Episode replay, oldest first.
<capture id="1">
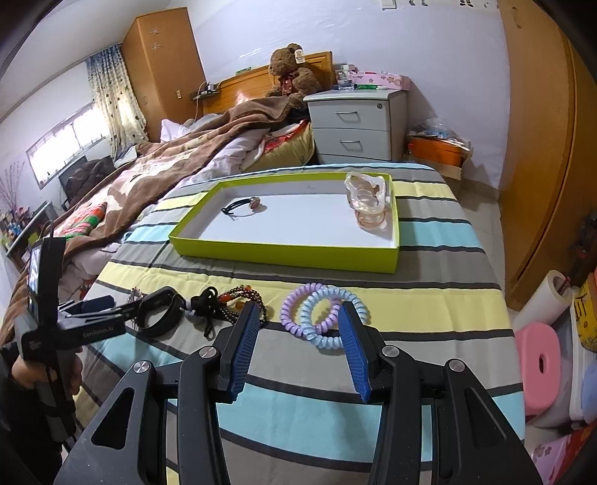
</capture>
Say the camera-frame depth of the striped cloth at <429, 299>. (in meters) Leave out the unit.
0.177

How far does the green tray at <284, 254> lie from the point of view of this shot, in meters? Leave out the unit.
0.227

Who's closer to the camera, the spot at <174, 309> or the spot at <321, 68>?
spot at <174, 309>

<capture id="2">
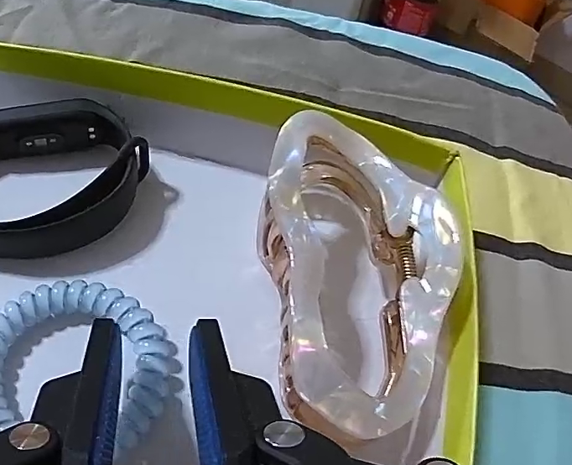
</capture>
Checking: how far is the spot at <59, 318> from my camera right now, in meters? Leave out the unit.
0.135

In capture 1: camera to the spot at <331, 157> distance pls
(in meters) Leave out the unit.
1.071

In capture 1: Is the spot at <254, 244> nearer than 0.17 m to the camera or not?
No

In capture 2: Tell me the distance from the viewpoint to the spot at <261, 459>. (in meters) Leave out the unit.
0.079

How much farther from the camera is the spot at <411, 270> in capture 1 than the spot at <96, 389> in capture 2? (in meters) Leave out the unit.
0.119

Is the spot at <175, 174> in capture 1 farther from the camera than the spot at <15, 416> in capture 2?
Yes

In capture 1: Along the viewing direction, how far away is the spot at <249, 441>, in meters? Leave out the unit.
0.120

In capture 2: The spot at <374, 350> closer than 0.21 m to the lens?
Yes

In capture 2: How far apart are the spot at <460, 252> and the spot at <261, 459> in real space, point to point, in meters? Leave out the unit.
0.072

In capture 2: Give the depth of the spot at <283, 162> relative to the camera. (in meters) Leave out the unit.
0.136

